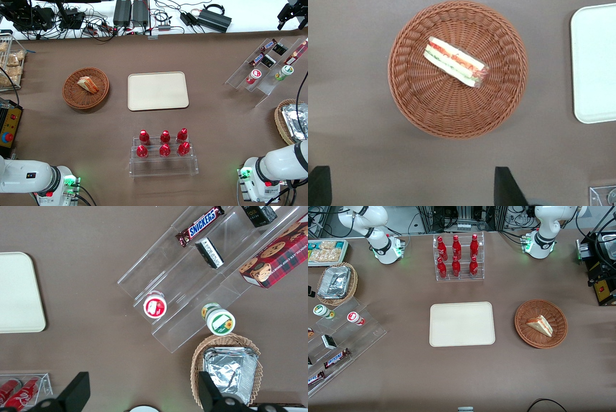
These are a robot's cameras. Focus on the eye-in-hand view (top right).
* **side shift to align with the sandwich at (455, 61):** 5.2 cm to the right
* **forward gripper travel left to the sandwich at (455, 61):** 37.7 cm
